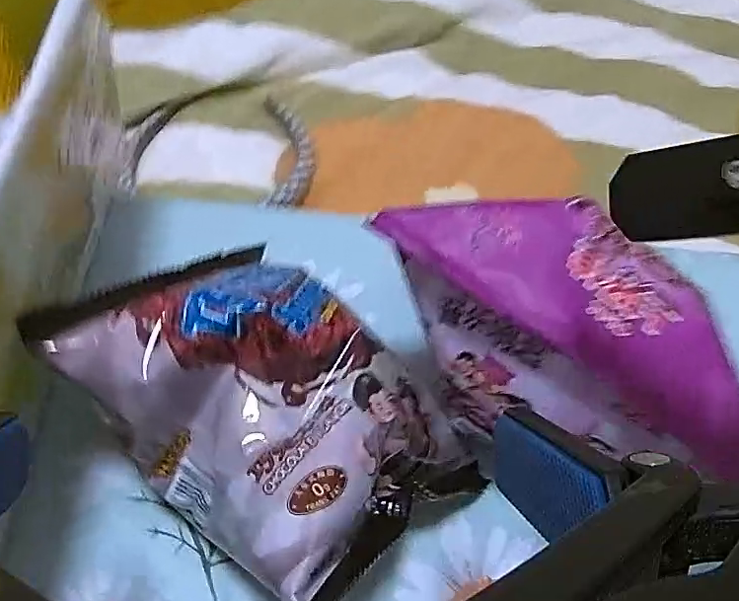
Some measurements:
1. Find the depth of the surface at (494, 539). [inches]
about 9.8 inches
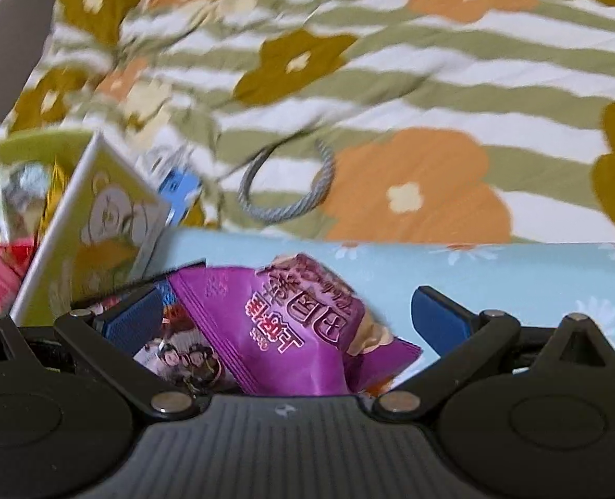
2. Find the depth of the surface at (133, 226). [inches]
about 12.6 inches
